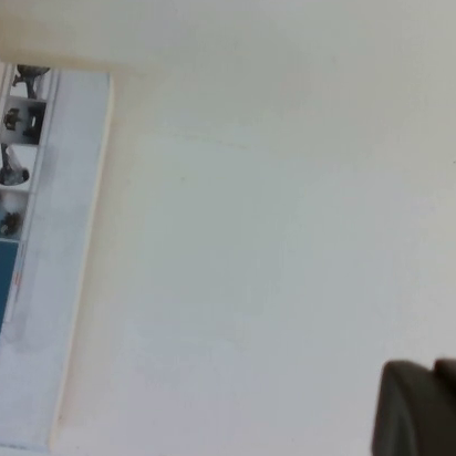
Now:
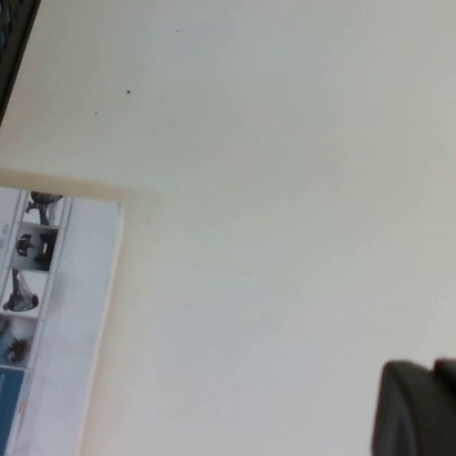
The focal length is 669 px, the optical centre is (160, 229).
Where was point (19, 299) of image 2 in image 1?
[9, 173]
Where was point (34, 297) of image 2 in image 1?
[25, 170]
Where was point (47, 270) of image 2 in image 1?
[36, 144]
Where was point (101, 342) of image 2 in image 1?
[94, 217]
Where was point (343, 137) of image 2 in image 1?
[343, 2]
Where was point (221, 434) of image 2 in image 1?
[215, 302]
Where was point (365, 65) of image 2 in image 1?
out of view
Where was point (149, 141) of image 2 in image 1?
[139, 10]
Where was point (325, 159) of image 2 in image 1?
[324, 26]
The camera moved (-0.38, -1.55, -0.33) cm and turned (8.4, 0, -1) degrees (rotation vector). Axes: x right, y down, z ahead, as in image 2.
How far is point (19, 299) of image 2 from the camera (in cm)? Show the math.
Same point in image 1: (9, 173)
Lens distortion: small
Corrected for the turn = (9, 173) rotated by (-8.4, 0, 1) degrees = (9, 269)
Shift in y = 269 - 299 = -30 px
Pixels from centre = 269 - 229 = 40 px
Depth = (focal length * move down - pixels from centre * move ahead) / shift = (669 * (-1.55) - 40 * (-0.33)) / (-30) = (-1036.95 - (-13.2)) / (-30) = -1023.75 / (-30) = 34.1 cm
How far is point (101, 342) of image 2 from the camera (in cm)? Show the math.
Same point in image 1: (94, 217)
Lens distortion: small
Corrected for the turn = (94, 217) rotated by (-8.4, 0, 1) degrees = (93, 314)
Shift in y = 314 - 342 = -28 px
Pixels from centre = 314 - 229 = 85 px
Depth = (focal length * move down - pixels from centre * move ahead) / shift = (669 * (-1.55) - 85 * (-0.33)) / (-28) = (-1036.95 - (-28.05)) / (-28) = -1008.9 / (-28) = 36.0 cm
